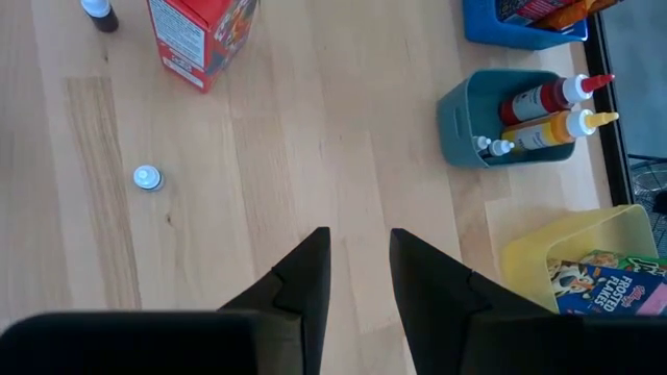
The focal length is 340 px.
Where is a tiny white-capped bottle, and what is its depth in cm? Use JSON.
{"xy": [149, 180], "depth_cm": 25.4}
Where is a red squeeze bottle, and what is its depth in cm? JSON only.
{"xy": [554, 97], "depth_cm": 36.3}
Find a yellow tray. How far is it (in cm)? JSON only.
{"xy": [617, 229], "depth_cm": 44.3}
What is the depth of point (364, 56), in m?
0.371
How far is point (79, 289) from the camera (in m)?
0.265
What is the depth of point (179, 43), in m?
0.233
